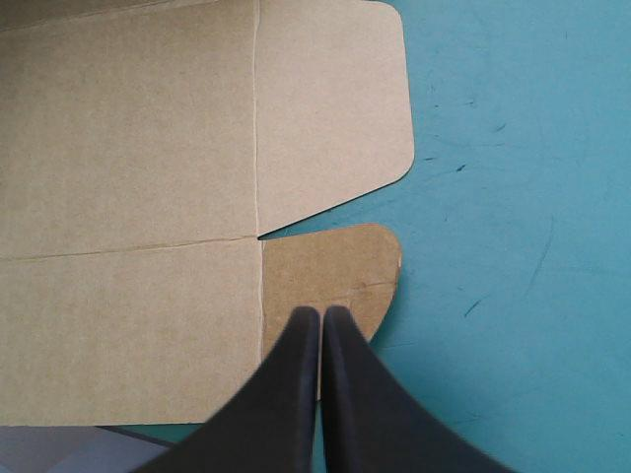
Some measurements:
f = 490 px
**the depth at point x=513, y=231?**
Roughly 10.5 inches.

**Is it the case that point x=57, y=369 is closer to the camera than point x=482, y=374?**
No.

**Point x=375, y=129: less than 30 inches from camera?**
Yes.

